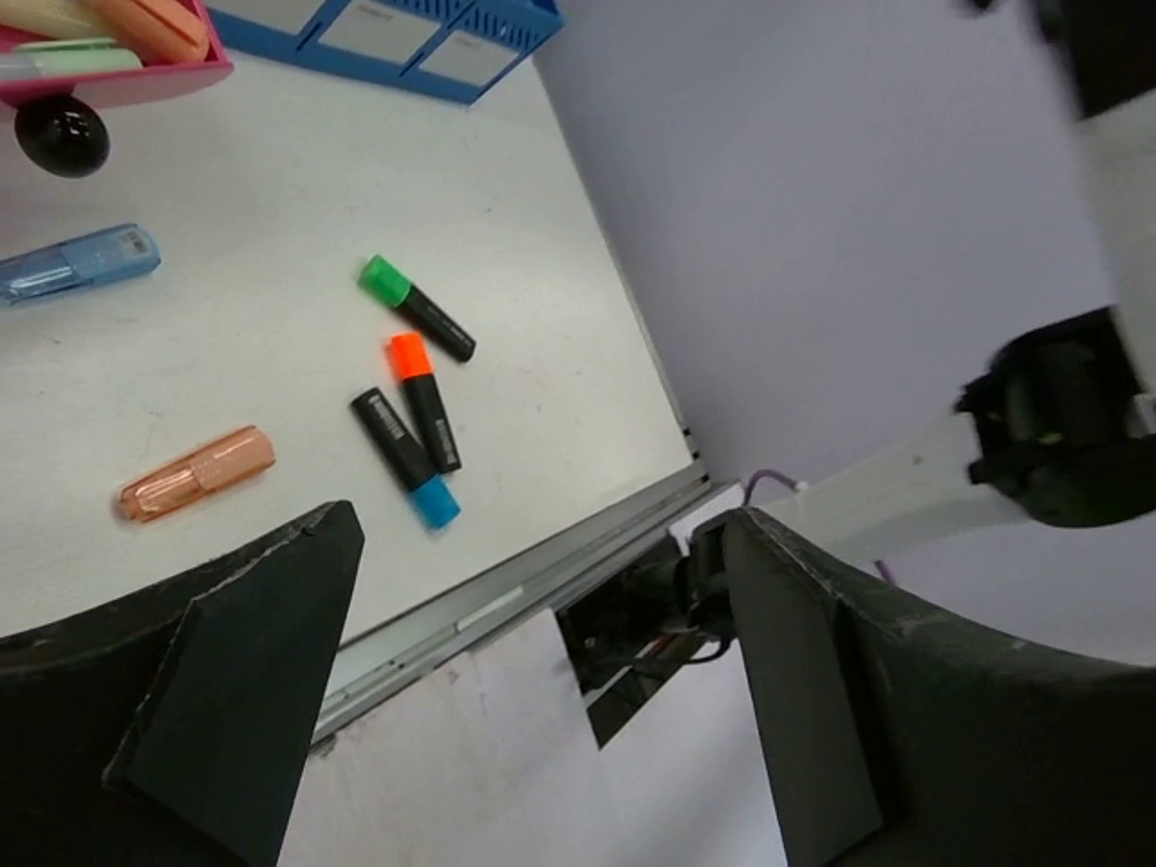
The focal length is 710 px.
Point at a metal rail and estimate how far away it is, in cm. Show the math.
Position in the image: (472, 605)
Edge pixels: (491, 570), (519, 620)
Size in pixels = sqrt((519 - 491)^2 + (620 - 570)^2) = 57 px
Actual size ≈ 4.4 cm
Depth = focal length * actual size / size in pixels = 710 * 4.4 / 57 = 54.8 cm
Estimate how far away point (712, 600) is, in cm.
54.3
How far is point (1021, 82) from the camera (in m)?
0.63
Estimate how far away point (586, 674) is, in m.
0.57
